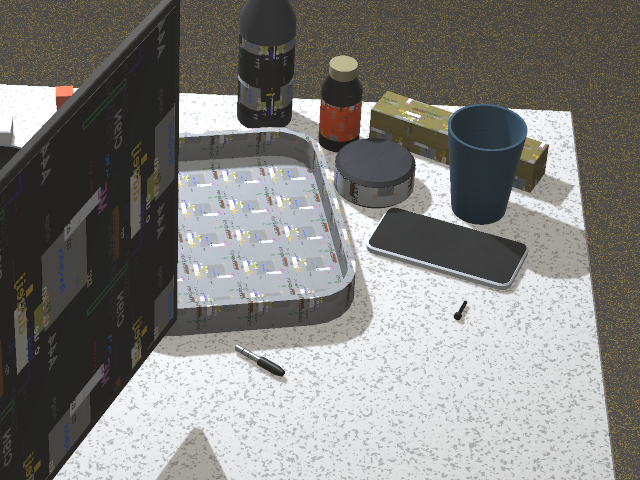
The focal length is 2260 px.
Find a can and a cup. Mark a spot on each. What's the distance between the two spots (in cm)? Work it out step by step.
Can: at (374, 173), depth ≈ 235.9 cm
Cup: at (483, 160), depth ≈ 229.2 cm
Difference across the image ≈ 10.9 cm
Depth difference = 235.9 - 229.2 = 6.7 cm
Distance = √(difference across the image² + depth difference²) = √(10.9² + 6.7²) = 12.8 cm
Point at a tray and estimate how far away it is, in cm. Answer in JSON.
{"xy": [258, 233], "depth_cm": 232.4}
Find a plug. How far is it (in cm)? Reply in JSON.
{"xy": [261, 361], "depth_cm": 216.3}
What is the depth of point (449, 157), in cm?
233.3
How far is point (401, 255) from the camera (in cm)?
229.9
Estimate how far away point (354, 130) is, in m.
2.433
